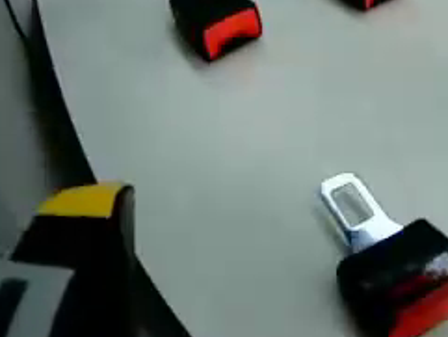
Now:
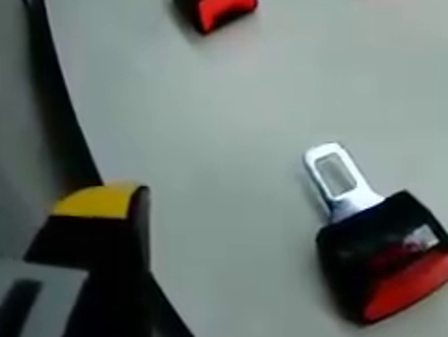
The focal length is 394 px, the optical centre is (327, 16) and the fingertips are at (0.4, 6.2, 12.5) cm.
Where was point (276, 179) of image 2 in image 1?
[291, 210]
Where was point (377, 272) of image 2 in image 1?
[399, 301]
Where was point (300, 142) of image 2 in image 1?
[313, 172]
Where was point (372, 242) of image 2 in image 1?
[393, 272]
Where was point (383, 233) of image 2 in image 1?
[404, 263]
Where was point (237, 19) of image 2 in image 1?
[242, 46]
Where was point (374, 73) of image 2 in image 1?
[382, 99]
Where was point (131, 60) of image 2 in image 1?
[135, 87]
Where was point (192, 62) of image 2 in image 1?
[198, 90]
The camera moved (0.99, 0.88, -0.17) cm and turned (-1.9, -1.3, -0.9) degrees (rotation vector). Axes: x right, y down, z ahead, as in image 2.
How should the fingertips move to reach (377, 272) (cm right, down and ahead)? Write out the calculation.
Same point in image 1: (399, 301)
Lens distortion: too large to triangulate
Depth: about 12.3 cm
Right of the camera: about 1.8 cm
Down from the camera: about 9.5 cm
Offset = (right, down, depth) - fingertips = (1.8, 9.5, 12.3) - (0.4, 6.2, 12.5) = (1.4, 3.3, -0.2) cm
Would the fingertips close on that exact spot? no
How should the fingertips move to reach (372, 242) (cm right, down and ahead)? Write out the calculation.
Same point in image 1: (393, 272)
Lens distortion: too large to triangulate
Depth: about 13.3 cm
Right of the camera: about 1.7 cm
Down from the camera: about 8.7 cm
Offset = (right, down, depth) - fingertips = (1.7, 8.7, 13.3) - (0.4, 6.2, 12.5) = (1.3, 2.5, 0.8) cm
Would the fingertips close on that exact spot? no
